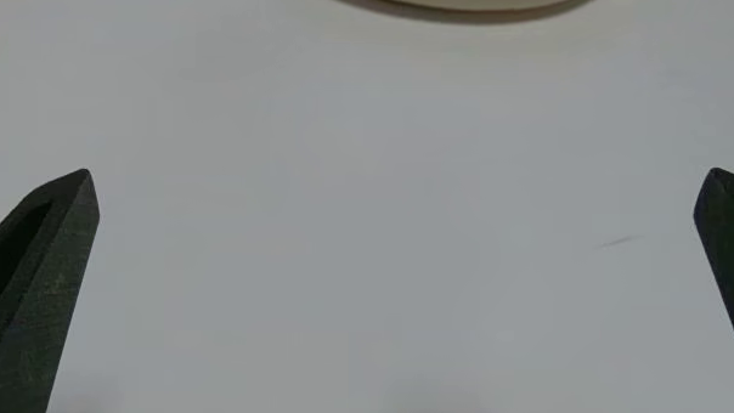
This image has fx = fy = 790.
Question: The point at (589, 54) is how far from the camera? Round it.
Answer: That's 0.40 metres.

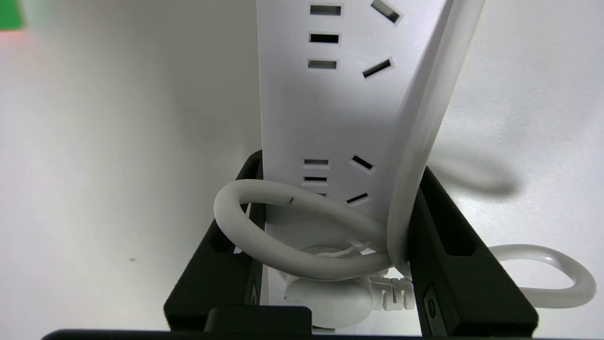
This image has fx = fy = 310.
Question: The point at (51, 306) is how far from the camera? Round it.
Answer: That's 0.22 metres.

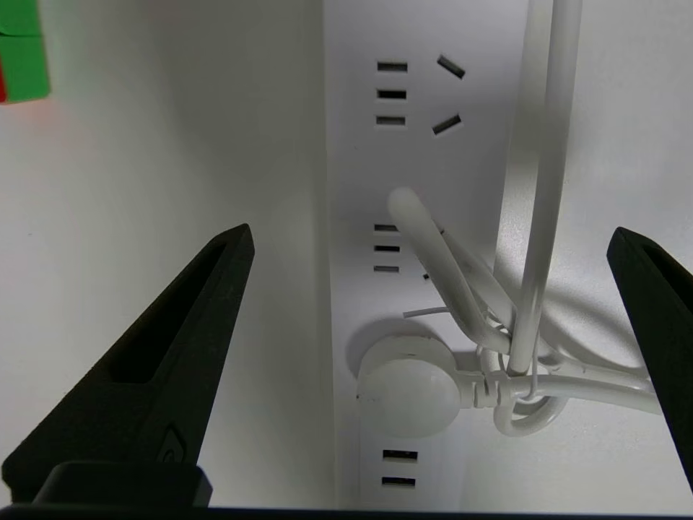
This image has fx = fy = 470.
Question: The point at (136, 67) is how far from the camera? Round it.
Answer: That's 0.16 metres.

